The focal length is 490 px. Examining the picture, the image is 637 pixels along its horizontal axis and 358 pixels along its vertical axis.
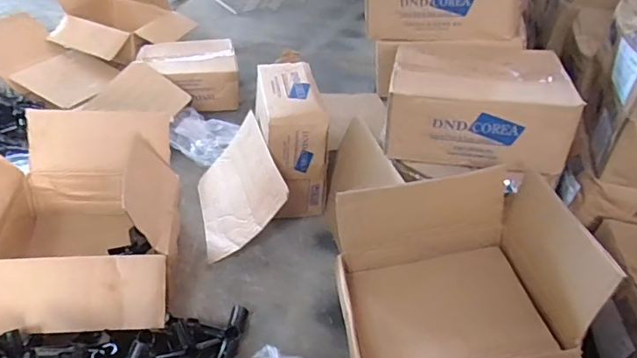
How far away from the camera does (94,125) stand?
3.505ft

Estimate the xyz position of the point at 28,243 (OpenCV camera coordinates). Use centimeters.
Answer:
(-63.3, 14.1, 100.7)

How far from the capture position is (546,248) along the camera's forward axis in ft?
2.823

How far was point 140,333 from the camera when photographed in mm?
810

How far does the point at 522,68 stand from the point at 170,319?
92.5 cm

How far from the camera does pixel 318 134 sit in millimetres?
1109

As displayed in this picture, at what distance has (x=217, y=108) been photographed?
1.666m

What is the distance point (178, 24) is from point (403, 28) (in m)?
1.103

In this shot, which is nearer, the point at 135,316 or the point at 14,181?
the point at 135,316

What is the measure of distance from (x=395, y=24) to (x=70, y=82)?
1.113 metres

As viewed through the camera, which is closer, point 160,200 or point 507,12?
point 160,200

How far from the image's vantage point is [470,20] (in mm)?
1137

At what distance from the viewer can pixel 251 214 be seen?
1097mm

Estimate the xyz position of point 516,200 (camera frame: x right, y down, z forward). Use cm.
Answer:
(35.6, 3.9, 93.5)

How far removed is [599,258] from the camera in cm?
72.6

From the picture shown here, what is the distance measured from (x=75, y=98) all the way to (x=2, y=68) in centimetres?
34.9

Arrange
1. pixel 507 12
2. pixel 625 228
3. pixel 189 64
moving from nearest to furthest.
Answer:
pixel 625 228, pixel 507 12, pixel 189 64

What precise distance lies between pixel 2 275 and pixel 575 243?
94.2cm

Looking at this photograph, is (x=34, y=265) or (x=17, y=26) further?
(x=17, y=26)

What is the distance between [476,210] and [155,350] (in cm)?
63.1

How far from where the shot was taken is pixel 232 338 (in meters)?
0.904

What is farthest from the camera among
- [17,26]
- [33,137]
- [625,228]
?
[17,26]

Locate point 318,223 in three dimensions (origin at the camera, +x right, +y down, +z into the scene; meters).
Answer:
(-0.005, 0.114, 1.258)
